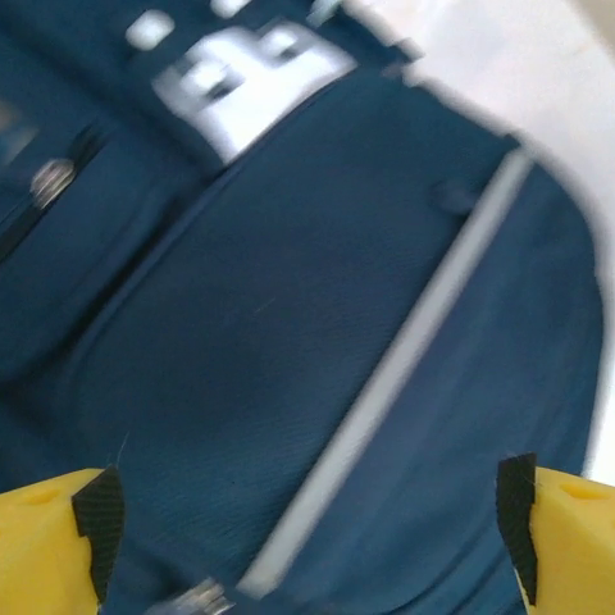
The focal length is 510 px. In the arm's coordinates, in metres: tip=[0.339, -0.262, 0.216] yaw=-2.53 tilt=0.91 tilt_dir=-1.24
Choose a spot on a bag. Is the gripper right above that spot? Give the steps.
Bag: at (208, 256)
Spot straight below the gripper: (224, 508)
Error right in the image ≈ -0.013 m
Error up in the image ≈ 0.092 m
Image right, in the arm's axes = (cos(yaw), sin(yaw)) = (cos(-2.53), sin(-2.53)) = (-0.819, -0.574)
Image up, in the arm's axes = (-sin(yaw), cos(yaw)) = (0.574, -0.819)
Move = error right × image right + error up × image up = -0.013 × (-0.819, -0.574) + 0.092 × (0.574, -0.819) = (0.063, -0.068) m
New position = tip + move = (0.339, -0.262) + (0.063, -0.068) = (0.402, -0.330) m
Distance to move = √(0.063² + (-0.068)²) = 0.093 m
Lined up (within 0.02 m)? 0.093 ≥ 0.02, so no
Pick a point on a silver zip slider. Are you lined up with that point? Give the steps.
Silver zip slider: at (51, 180)
Spot straight below the gripper: (224, 508)
Error right in the image ≈ -0.077 m
Error up in the image ≈ 0.125 m
Image right, in the arm's axes = (cos(yaw), sin(yaw)) = (cos(-2.53), sin(-2.53)) = (-0.819, -0.574)
Image up, in the arm's axes = (-sin(yaw), cos(yaw)) = (0.574, -0.819)
Move = error right × image right + error up × image up = -0.077 × (-0.819, -0.574) + 0.125 × (0.574, -0.819) = (0.135, -0.058) m
New position = tip + move = (0.339, -0.262) + (0.135, -0.058) = (0.474, -0.320) m
Distance to move = √(0.135² + (-0.058)²) = 0.147 m
Lined up (within 0.02 m)? 0.147 ≥ 0.02, so no
